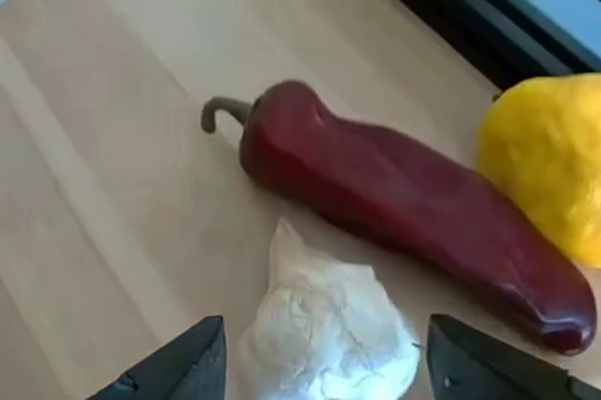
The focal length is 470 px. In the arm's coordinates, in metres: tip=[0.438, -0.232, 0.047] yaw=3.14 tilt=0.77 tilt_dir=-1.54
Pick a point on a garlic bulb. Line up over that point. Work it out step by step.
Garlic bulb: pixel (328, 348)
Where the gripper would land: (324, 340)
Offset right in the picture ≈ 0.000 m
Offset up in the picture ≈ -0.002 m
Picture right, in the arm's axes = (cos(yaw), sin(yaw)) = (cos(3.14), sin(3.14)) = (-1.000, 0.002)
Picture up, in the arm's axes = (-sin(yaw), cos(yaw)) = (-0.002, -1.000)
Move = offset right × picture right + offset up × picture up = 0.000 × (-1.000, 0.002) + (-0.002) × (-0.002, -1.000) = (0.000, 0.002) m
Goal = tip + move = (0.438, -0.232) + (0.000, 0.002) = (0.438, -0.230) m
Distance to move = √(0.000² + 0.002²) = 0.002 m
Lined up already (within 0.02 m)? 0.002 < 0.02, so yes
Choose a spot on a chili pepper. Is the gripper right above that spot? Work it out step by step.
Chili pepper: pixel (412, 203)
Where the gripper would land: (324, 340)
Offset right in the picture ≈ 0.026 m
Offset up in the picture ≈ 0.041 m
Picture right, in the arm's axes = (cos(yaw), sin(yaw)) = (cos(3.14), sin(3.14)) = (-1.000, 0.002)
Picture up, in the arm's axes = (-sin(yaw), cos(yaw)) = (-0.002, -1.000)
Move = offset right × picture right + offset up × picture up = 0.026 × (-1.000, 0.002) + 0.041 × (-0.002, -1.000) = (-0.026, -0.041) m
Goal = tip + move = (0.438, -0.232) + (-0.026, -0.041) = (0.412, -0.273) m
Distance to move = √((-0.026)² + (-0.041)²) = 0.049 m
Lined up (within 0.02 m)? 0.049 ≥ 0.02, so no
